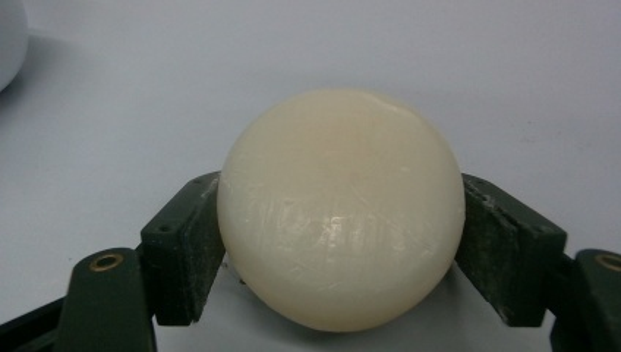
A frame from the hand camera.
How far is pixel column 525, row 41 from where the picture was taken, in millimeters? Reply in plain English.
From the viewpoint of this photo, pixel column 525, row 41 is 137 millimeters away.
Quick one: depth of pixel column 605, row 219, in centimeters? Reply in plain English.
The camera sees pixel column 605, row 219 at a depth of 10.2 centimeters.
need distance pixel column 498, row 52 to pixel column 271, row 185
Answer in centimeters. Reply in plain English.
The real-world distance between pixel column 498, row 52 and pixel column 271, row 185 is approximately 12.3 centimeters.
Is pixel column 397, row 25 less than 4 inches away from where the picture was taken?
No.
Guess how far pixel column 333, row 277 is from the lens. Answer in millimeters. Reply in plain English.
The camera sees pixel column 333, row 277 at a depth of 64 millimeters.
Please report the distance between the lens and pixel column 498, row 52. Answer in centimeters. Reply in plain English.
The estimated depth of pixel column 498, row 52 from the camera is 13.6 centimeters.
